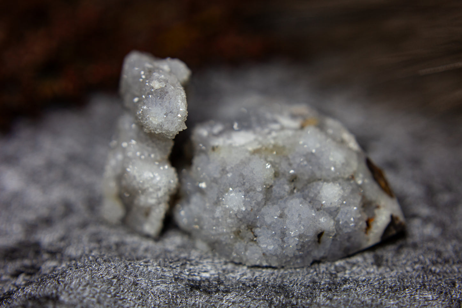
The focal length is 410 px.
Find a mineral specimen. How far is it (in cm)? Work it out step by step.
Location: (243, 174)
Edges: (116, 132), (403, 225)
Span in the image = sqrt((403 - 116)**2 + (225 - 132)**2) = 302 px
True span ~ 7.2 cm
Distance from the camera = focal length * true span / span in the image = 410 * 7.2 / 302 = 9.8 cm
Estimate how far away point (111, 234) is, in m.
0.106
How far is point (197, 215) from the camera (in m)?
0.100
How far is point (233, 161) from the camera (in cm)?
9.7
